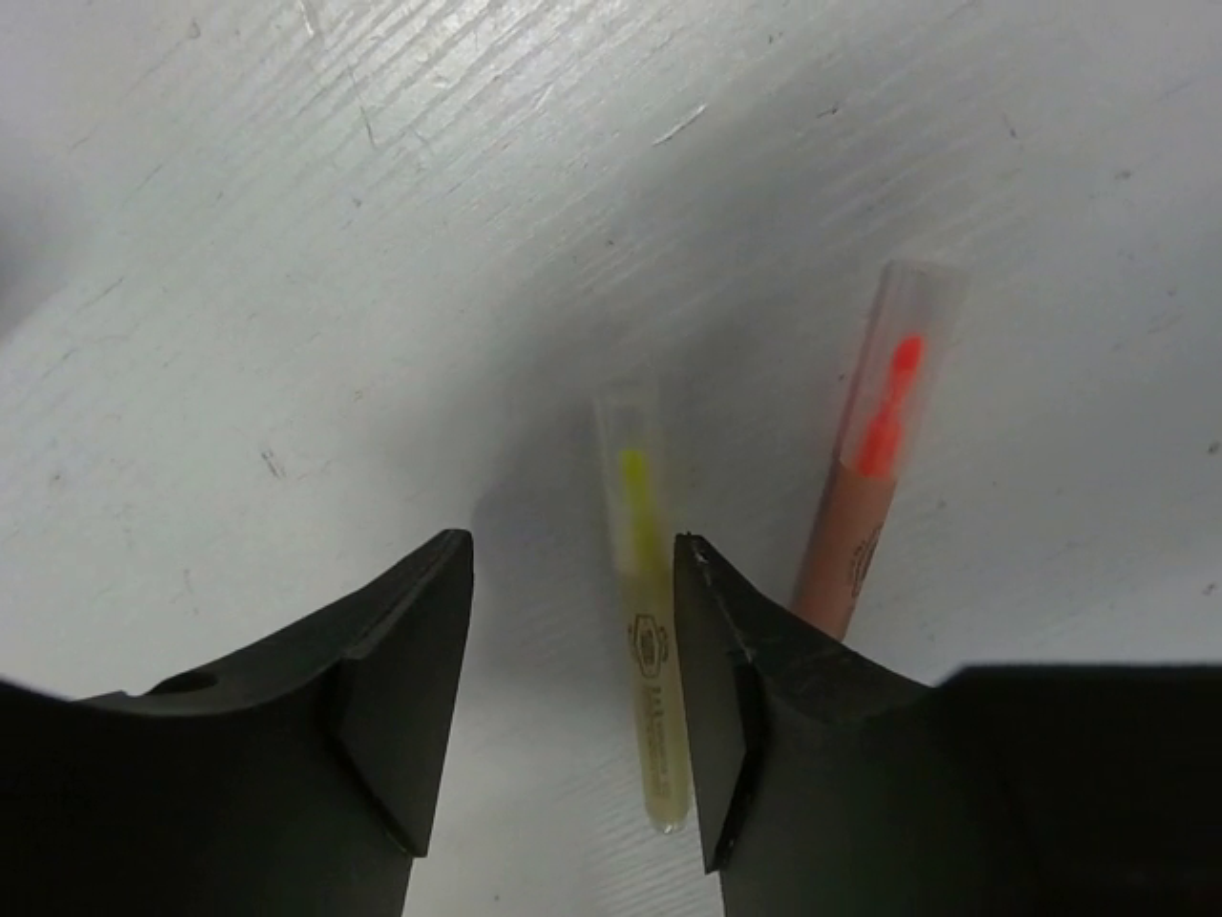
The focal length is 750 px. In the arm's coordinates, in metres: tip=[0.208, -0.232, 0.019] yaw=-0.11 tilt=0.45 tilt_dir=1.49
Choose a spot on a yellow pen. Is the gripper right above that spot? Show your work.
Yellow pen: pixel (625, 409)
Going straight down, the gripper lands at: (572, 525)
Gap right in the image ≈ 0.010 m
Gap up in the image ≈ 0.026 m
Image right, in the arm's axes = (cos(yaw), sin(yaw)) = (cos(-0.11), sin(-0.11)) = (0.994, -0.110)
Image up, in the arm's axes = (-sin(yaw), cos(yaw)) = (0.110, 0.994)
Move = gap right × image right + gap up × image up = 0.010 × (0.994, -0.110) + 0.026 × (0.110, 0.994) = (0.013, 0.025) m
New position = tip + move = (0.208, -0.232) + (0.013, 0.025) = (0.221, -0.207) m
Length of the move = √(0.013² + 0.025²) = 0.028 m
Lined up (within 0.02 m)? 0.028 ≥ 0.02, so no
